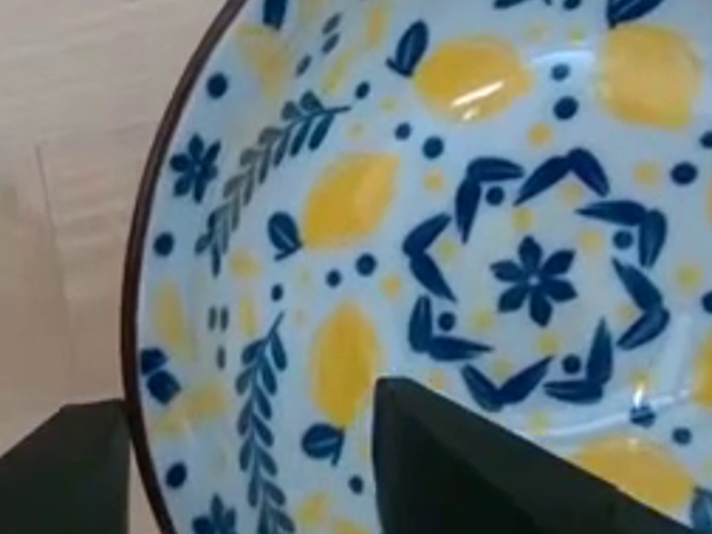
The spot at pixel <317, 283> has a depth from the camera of 0.144 meters.
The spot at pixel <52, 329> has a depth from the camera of 0.154 meters.
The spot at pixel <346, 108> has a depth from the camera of 0.140 meters.
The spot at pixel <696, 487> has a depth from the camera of 0.160 meters.
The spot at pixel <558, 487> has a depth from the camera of 0.081 meters.
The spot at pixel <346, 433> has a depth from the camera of 0.146 meters.
